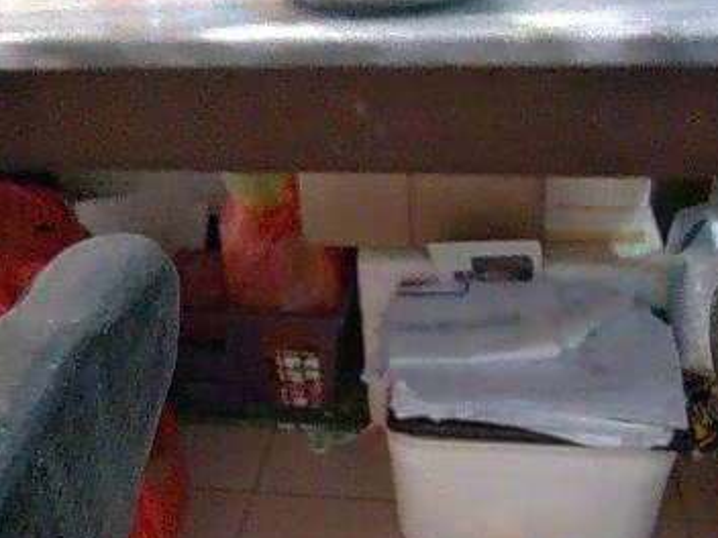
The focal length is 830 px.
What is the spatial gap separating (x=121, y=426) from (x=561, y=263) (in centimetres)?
97.7

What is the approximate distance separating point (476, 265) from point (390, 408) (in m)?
0.22

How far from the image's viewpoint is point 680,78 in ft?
1.47

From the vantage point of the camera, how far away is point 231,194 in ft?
3.76

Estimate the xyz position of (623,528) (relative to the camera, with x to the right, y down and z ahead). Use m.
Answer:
(0.302, 0.296, 0.940)

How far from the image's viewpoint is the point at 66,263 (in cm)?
8.9

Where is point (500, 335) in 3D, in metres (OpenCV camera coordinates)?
(0.161, 0.074, 0.935)

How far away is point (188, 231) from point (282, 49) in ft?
2.76

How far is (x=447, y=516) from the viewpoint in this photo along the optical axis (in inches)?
38.42

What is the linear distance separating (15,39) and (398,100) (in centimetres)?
22.4

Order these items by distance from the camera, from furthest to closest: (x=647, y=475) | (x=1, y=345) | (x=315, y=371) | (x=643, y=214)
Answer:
(x=315, y=371), (x=643, y=214), (x=647, y=475), (x=1, y=345)

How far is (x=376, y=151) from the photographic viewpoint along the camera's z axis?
516mm

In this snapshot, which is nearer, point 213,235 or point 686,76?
point 686,76

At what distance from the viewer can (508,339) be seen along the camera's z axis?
92.7cm

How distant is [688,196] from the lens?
3.619 ft

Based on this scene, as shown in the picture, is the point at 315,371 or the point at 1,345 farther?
the point at 315,371

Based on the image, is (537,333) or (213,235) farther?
(213,235)

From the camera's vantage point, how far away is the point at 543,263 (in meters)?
1.02

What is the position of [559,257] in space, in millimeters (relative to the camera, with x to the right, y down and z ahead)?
(254, -15, 1035)

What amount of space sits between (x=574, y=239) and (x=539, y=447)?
12.19 inches

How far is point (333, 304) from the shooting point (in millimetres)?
1172

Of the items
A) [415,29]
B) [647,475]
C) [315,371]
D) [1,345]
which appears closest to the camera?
[1,345]

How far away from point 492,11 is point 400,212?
0.59 m
